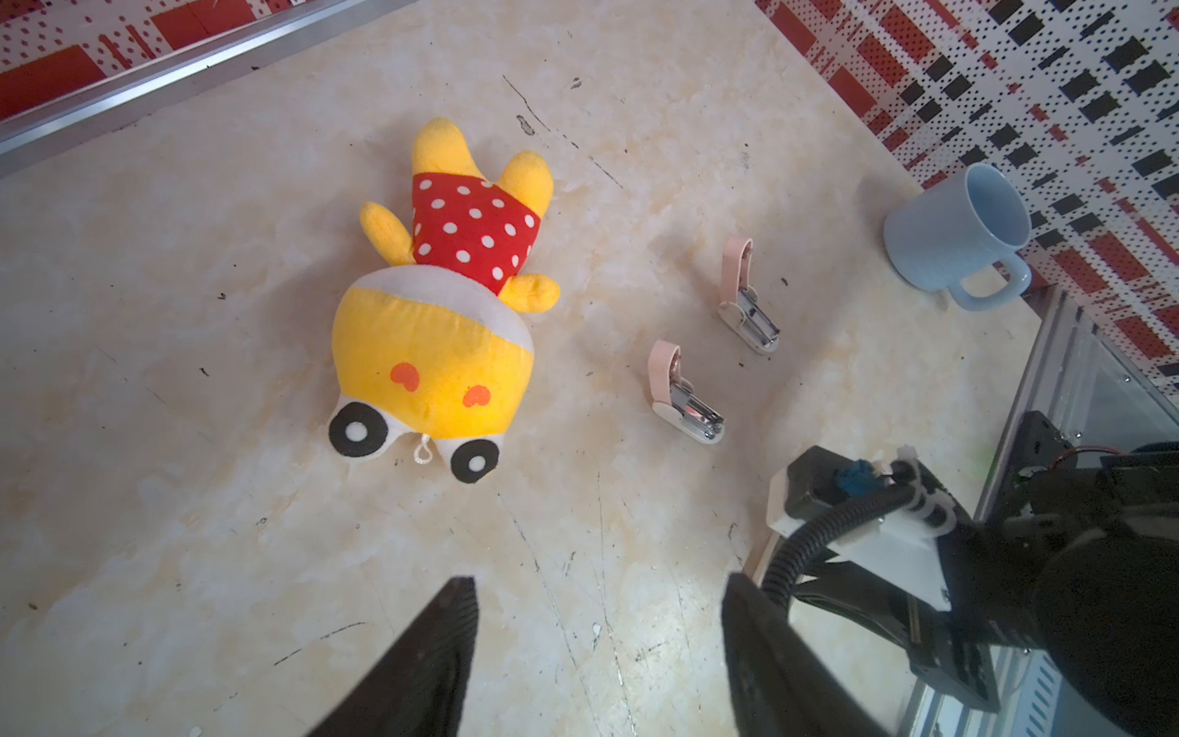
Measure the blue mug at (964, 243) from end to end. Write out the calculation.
Real size ~ 14.1 cm
Edges: (930, 188), (1002, 304)
Size in pixels = sqrt((1002 - 930)**2 + (304 - 188)**2) = 137 px
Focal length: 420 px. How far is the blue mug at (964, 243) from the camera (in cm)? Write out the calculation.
Depth = focal length * real size / size in pixels = 420 * 14.1 / 137 = 43.2 cm
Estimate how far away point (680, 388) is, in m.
0.332
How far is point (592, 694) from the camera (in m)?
0.278
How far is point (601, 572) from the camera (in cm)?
29.9
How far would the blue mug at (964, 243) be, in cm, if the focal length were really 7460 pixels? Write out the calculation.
Depth = focal length * real size / size in pixels = 7460 * 14.1 / 137 = 767.8 cm
